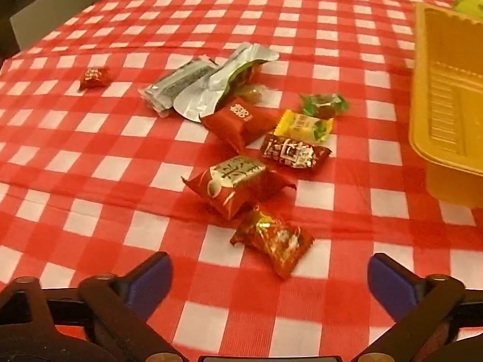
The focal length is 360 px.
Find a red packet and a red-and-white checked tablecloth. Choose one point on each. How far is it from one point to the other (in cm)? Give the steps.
Red packet: at (237, 183), depth ≈ 23.0 cm
Red-and-white checked tablecloth: at (78, 175), depth ≈ 27.4 cm
Gap across the image ≈ 14.1 cm
Depth gap = 27.4 - 23.0 = 4.4 cm
Total distance = √(gap across the image² + depth gap²) = √(14.1² + 4.4²) = 14.8 cm
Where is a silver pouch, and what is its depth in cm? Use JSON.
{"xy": [218, 81], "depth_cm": 32.0}
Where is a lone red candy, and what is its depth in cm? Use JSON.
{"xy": [94, 77], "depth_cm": 36.1}
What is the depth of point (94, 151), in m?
0.30
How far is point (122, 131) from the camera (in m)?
0.32
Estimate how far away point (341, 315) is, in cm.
19.8
